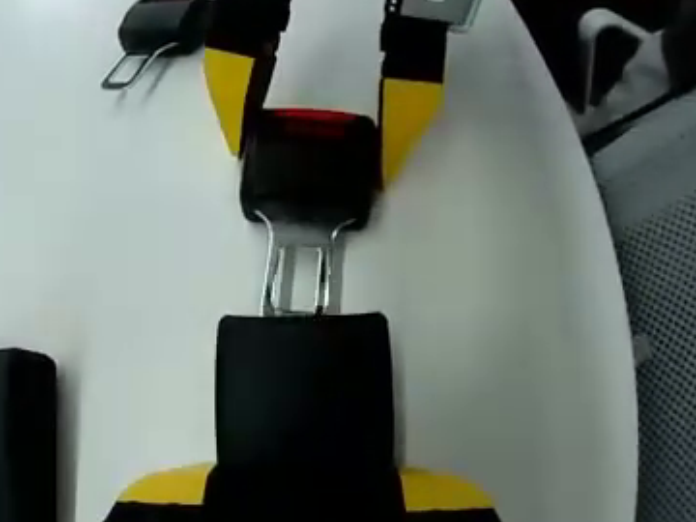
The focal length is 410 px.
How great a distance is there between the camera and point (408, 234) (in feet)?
0.517

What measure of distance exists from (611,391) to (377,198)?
0.417 ft

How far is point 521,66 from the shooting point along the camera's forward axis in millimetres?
213

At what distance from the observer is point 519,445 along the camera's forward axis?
0.127m

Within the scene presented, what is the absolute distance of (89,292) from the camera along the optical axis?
0.445 ft

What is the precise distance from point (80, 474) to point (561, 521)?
6.96 inches

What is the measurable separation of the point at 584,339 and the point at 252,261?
136mm

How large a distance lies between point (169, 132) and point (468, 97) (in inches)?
5.87

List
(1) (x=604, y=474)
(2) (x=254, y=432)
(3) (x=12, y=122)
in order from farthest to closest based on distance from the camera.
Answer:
(3) (x=12, y=122)
(1) (x=604, y=474)
(2) (x=254, y=432)

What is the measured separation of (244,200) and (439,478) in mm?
110

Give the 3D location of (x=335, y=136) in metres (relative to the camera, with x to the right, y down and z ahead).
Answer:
(-0.004, -0.046, 0.146)

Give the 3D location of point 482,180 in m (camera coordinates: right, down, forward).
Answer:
(0.060, -0.035, 0.172)

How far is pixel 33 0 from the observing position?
0.236 metres

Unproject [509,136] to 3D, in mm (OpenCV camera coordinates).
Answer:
(81, -61, 186)

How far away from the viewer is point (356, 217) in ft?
0.482

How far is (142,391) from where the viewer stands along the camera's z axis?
124 millimetres

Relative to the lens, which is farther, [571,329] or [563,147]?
[563,147]

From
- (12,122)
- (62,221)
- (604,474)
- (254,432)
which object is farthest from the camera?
(12,122)

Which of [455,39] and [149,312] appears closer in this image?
[149,312]

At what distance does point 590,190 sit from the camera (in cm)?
17.8

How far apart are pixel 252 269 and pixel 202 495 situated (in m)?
0.085

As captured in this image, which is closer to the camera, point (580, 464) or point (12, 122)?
point (580, 464)

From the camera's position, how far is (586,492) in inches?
4.75
